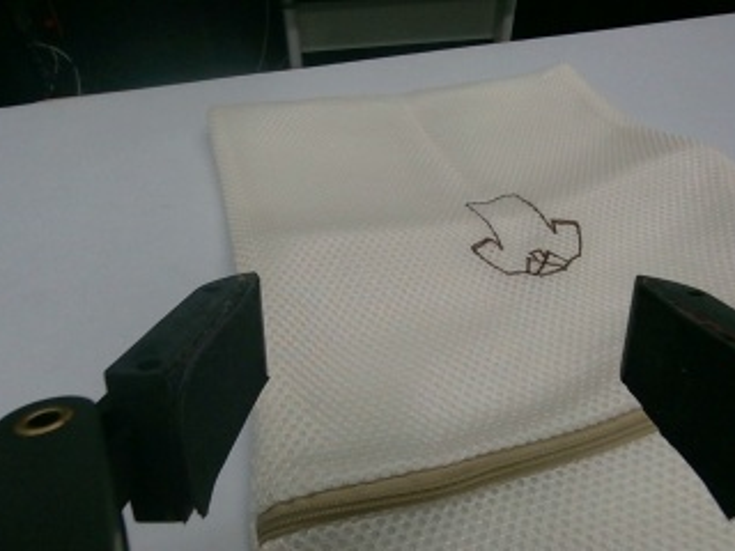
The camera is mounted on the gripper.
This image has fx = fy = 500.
From this vantage point, how far off is the spot at pixel column 31, row 267 in millimeters? 270 mm
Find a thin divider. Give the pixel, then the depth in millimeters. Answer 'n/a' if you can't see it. n/a
How far is the spot at pixel column 265, row 99 located from the bag located at column 485, row 299 in millimeters? Answer 'n/a' if you can't see it. 266 mm
